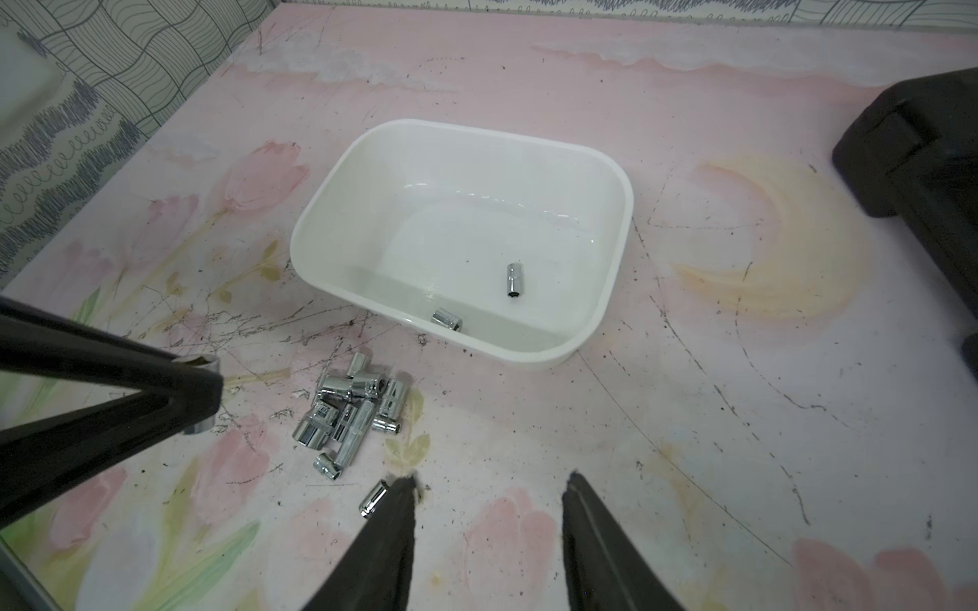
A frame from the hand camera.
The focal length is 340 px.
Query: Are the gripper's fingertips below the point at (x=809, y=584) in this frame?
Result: nope
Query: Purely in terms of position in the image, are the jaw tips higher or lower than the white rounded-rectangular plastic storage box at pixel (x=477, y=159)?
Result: lower
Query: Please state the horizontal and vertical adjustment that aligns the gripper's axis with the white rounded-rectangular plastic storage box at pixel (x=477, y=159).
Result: left: 0.008 m and up: 0.056 m
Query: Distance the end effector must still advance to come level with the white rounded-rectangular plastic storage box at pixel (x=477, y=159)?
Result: 0.263 m
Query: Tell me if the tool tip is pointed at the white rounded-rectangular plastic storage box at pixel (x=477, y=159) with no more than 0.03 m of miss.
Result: nope
